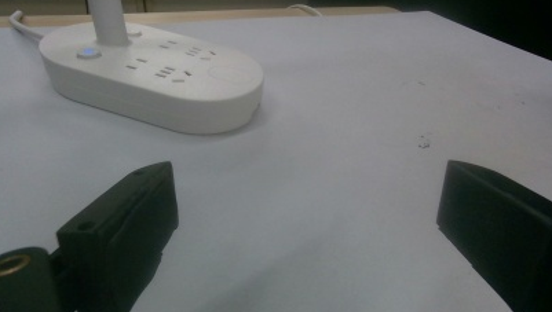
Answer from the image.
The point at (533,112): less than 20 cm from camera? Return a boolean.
false
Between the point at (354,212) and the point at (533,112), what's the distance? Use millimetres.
around 300 mm
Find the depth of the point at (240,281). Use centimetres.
around 14.4 cm
